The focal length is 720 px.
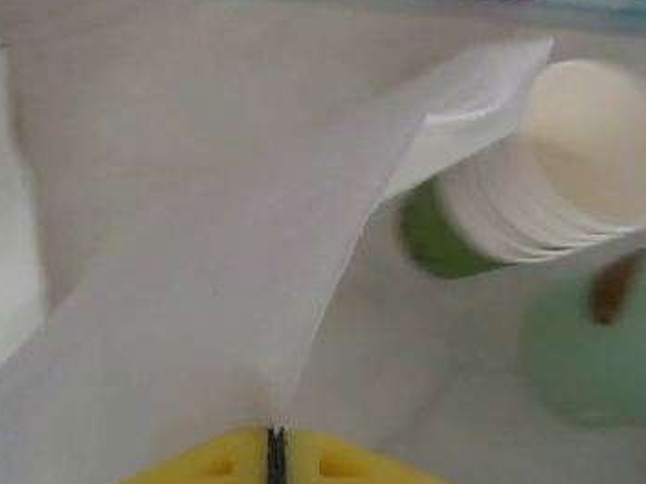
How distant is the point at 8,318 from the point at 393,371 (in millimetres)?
239

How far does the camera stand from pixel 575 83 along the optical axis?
0.356m

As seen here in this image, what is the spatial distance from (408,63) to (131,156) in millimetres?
221

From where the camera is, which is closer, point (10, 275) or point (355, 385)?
point (10, 275)

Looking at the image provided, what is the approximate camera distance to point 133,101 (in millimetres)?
459

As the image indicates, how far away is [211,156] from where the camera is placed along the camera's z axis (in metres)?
0.467

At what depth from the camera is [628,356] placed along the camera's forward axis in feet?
1.360

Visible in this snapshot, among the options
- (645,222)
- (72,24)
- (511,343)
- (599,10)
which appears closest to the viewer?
(645,222)

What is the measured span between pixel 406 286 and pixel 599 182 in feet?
0.537

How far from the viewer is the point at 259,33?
19.82 inches

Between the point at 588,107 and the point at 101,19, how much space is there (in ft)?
1.016

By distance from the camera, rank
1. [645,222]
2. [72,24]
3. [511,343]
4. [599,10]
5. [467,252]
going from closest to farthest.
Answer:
[645,222] → [467,252] → [72,24] → [511,343] → [599,10]

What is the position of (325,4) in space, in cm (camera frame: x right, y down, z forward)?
(0.2, -18.1, 53.9)

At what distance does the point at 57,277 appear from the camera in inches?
16.34

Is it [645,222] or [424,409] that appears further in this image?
[424,409]

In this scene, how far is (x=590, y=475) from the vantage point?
496mm

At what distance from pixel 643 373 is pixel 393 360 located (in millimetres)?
144

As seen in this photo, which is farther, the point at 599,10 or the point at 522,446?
the point at 599,10

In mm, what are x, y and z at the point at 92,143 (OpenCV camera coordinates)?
(-145, -62, 443)

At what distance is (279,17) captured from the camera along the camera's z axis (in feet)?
1.682

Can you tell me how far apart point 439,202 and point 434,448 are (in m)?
0.161

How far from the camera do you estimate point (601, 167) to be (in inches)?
14.17

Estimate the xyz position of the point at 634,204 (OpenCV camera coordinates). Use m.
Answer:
(0.148, -0.018, 0.353)
